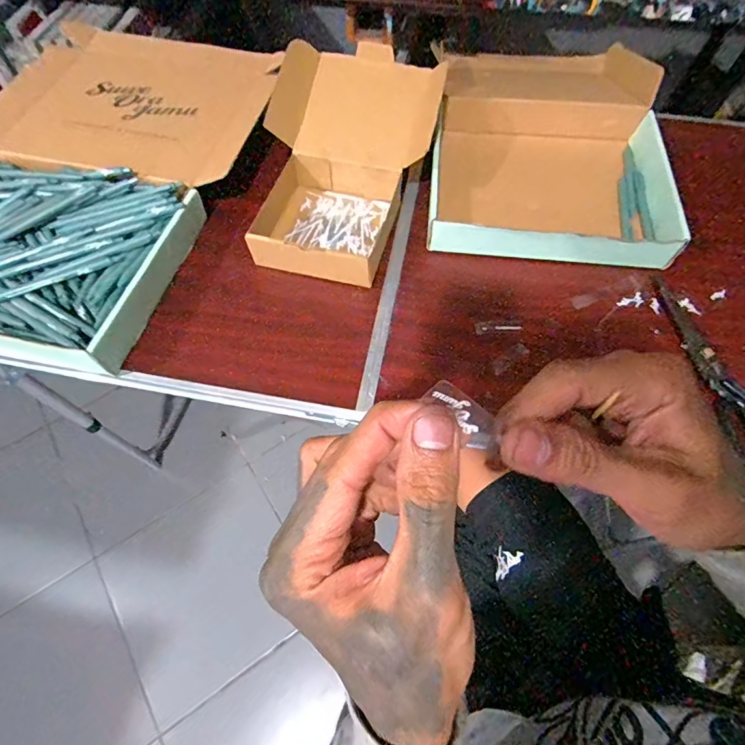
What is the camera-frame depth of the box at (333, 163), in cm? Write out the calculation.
Opposite edges: (368, 42), (315, 278)
Real span parallel to the image plane ≈ 31.3 cm
Apparent span = sqrt((368 - 315)^2 + (278 - 42)^2) = 242 px
Focal length ≈ 440 px
Distance from the camera = focal length * real span / apparent span = 440 * 31.3 / 242 = 56.9 cm
